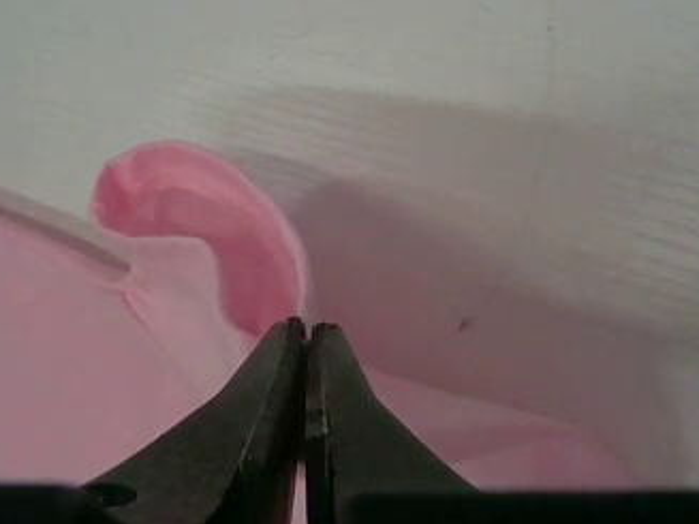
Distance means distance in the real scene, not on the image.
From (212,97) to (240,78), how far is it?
0.013 m

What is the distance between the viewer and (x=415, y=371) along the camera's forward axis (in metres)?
0.257

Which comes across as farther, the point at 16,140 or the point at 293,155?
the point at 16,140

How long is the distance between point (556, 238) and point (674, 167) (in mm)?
36

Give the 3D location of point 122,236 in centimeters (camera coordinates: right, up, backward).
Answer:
(-8.0, 0.9, -29.4)

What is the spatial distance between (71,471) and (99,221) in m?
0.108

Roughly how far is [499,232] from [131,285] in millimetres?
143

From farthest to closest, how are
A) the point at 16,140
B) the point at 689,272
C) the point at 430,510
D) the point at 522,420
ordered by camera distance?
1. the point at 16,140
2. the point at 522,420
3. the point at 689,272
4. the point at 430,510

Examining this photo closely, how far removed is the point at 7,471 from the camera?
35.3 centimetres

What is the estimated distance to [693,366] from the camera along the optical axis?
21.7cm

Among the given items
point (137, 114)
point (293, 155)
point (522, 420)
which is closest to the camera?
point (522, 420)

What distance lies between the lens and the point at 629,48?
225 millimetres

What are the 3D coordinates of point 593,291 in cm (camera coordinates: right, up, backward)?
(6.7, -0.8, -23.0)

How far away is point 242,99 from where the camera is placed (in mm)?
291

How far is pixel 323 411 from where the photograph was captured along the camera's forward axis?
0.337 feet

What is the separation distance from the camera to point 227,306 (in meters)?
0.278

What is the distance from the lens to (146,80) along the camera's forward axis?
31.3 cm

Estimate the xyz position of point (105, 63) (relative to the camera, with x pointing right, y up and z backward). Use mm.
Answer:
(-95, 78, -325)

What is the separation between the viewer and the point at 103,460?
0.324m

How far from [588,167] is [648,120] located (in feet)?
0.065

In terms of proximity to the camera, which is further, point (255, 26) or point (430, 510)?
point (255, 26)

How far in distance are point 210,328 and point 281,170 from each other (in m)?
0.059

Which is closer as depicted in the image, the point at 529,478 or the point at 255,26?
the point at 529,478
